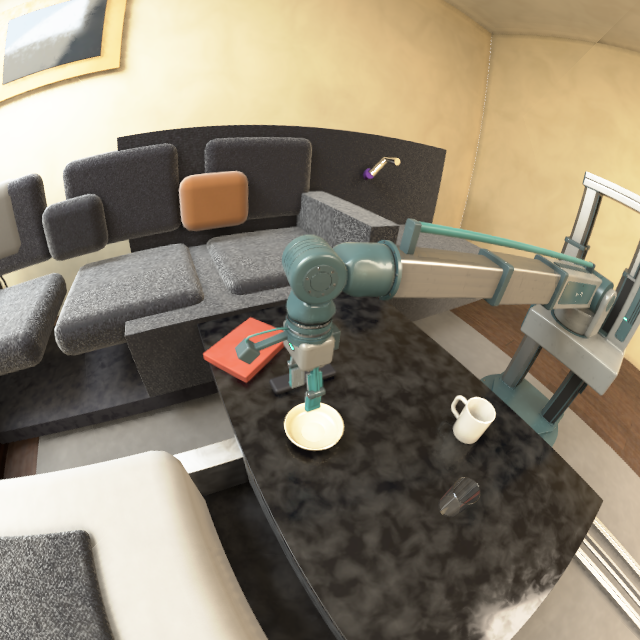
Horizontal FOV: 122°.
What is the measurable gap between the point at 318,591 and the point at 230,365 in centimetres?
58.0

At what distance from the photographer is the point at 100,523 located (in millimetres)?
324

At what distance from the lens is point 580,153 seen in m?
1.673

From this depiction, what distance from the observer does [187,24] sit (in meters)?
1.033

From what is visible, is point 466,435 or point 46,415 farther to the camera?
point 46,415

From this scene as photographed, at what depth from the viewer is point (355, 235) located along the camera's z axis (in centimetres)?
119.9

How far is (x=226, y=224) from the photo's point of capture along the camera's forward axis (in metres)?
1.363

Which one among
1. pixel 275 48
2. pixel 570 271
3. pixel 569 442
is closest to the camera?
pixel 570 271

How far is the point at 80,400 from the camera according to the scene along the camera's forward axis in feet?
3.160

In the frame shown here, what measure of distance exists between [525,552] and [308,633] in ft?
1.595

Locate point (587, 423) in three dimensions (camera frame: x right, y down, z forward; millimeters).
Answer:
(1553, 601, 1179)

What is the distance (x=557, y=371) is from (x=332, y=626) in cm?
198.5

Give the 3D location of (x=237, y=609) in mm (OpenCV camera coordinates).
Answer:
(-127, 447, 297)

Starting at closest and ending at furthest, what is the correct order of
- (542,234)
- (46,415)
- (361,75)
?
(46,415)
(361,75)
(542,234)

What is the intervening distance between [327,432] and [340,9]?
8.402 ft

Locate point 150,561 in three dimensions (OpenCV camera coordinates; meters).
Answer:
(-0.258, 0.368, 0.300)

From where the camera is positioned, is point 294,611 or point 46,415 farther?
point 46,415

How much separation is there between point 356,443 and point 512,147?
10.615 feet

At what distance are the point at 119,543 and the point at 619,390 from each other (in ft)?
9.045

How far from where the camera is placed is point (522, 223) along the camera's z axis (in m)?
2.478

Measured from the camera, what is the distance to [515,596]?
0.310 metres

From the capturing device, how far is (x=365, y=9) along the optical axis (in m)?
1.365

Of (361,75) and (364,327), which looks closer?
(364,327)
